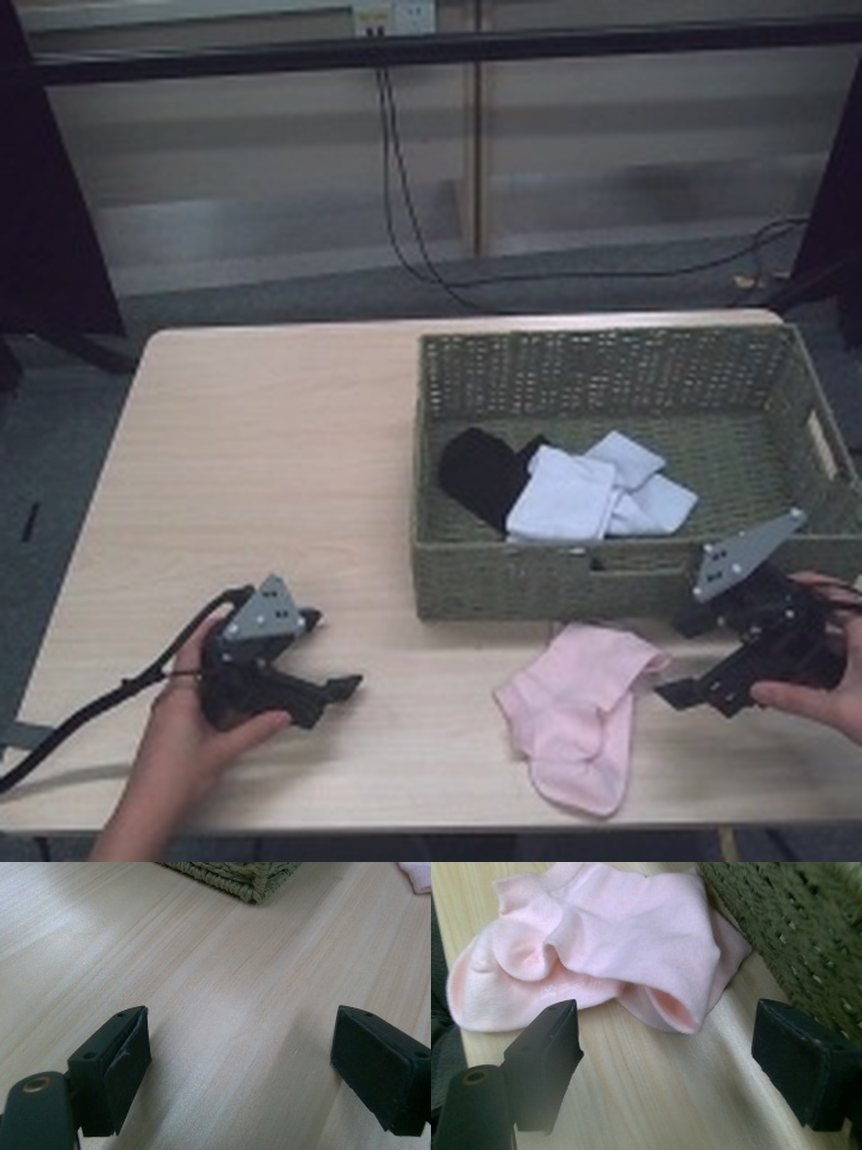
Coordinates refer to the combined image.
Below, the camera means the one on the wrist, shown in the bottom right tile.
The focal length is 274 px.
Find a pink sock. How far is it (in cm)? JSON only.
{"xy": [614, 930], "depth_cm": 15.4}
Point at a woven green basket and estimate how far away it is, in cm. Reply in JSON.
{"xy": [815, 930], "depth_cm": 10.1}
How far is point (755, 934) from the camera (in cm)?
14.3
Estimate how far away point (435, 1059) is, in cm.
25.9
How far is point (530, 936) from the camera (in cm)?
16.4
